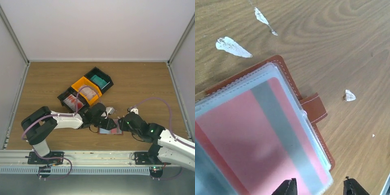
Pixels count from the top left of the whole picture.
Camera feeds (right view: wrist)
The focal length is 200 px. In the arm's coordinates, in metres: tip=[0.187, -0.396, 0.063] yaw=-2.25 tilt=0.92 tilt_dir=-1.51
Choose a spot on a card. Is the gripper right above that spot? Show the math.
Card: pixel (259, 147)
Going straight down, the gripper lands at: (277, 181)
Offset right in the image ≈ -0.013 m
Offset up in the image ≈ 0.021 m
Image right, in the arm's axes = (cos(yaw), sin(yaw)) = (cos(-2.25), sin(-2.25)) = (-0.628, -0.778)
Image up, in the arm's axes = (-sin(yaw), cos(yaw)) = (0.778, -0.628)
Move = offset right × image right + offset up × image up = -0.013 × (-0.628, -0.778) + 0.021 × (0.778, -0.628) = (0.025, -0.003) m
New position = tip + move = (0.187, -0.396) + (0.025, -0.003) = (0.212, -0.399) m
Distance to move = √(0.025² + (-0.003)²) = 0.025 m
Lined up (within 0.02 m)? 0.025 ≥ 0.02, so no
